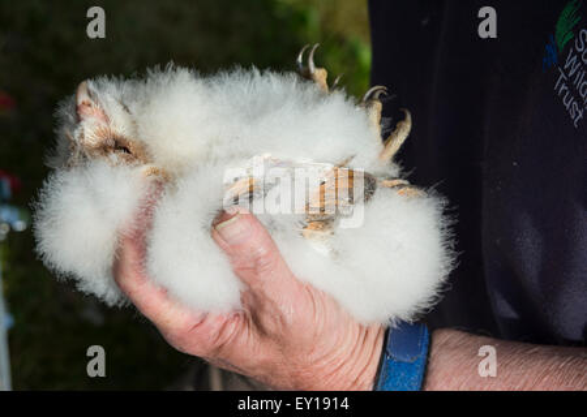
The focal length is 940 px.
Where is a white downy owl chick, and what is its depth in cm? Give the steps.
Location: (235, 168)
Opposite edges: (51, 160), (446, 223)
Size in pixels = sqrt((446 - 51)**2 + (223 - 160)**2) = 400 px
Actual size ~ 26.0 cm
Depth = focal length * actual size / size in pixels = 940 * 26.0 / 400 = 61.1 cm
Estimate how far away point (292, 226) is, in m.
0.608
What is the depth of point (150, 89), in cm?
61.3
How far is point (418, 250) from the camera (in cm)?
65.2
